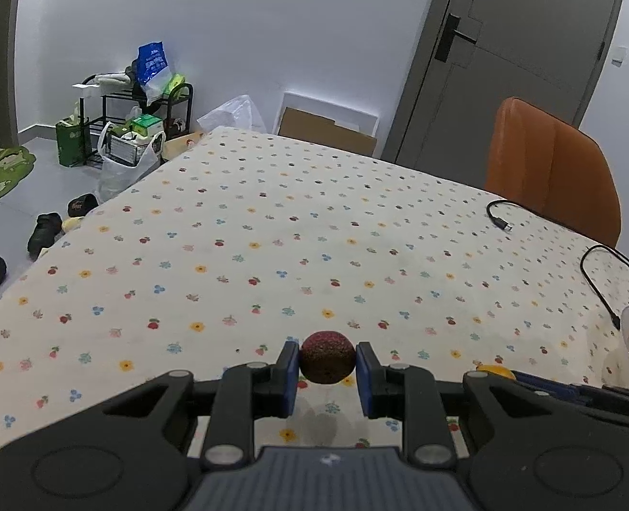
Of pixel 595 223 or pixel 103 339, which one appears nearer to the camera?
pixel 103 339

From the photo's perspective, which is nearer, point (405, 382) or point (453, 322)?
point (405, 382)

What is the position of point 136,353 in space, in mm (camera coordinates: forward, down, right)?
(171, 52, -96)

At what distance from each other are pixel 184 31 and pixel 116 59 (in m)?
0.465

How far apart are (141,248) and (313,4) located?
155.4cm

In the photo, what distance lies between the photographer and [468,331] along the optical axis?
0.240 m

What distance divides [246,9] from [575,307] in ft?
5.598

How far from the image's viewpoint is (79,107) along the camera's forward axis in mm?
1510

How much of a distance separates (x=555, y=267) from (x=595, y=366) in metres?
0.156

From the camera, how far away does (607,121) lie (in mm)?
1105

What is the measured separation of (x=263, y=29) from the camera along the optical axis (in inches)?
55.30

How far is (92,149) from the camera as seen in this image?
173.9cm

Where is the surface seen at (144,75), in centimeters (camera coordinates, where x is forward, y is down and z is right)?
(138.1, -84.0, -80.0)

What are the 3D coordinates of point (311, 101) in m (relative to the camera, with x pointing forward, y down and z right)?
(1.556, -0.715, -0.019)

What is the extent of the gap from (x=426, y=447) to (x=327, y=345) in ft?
0.279

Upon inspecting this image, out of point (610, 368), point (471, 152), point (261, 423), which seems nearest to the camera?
point (261, 423)

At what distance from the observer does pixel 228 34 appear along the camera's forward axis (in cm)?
143.4

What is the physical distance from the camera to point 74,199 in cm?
149.5

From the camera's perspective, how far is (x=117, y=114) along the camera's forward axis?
169.1 cm

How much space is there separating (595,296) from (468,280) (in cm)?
20.4

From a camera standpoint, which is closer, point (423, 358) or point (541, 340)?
point (423, 358)

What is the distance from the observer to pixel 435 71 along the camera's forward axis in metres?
1.389

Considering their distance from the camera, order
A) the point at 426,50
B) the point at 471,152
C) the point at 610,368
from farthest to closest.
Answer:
the point at 471,152
the point at 426,50
the point at 610,368
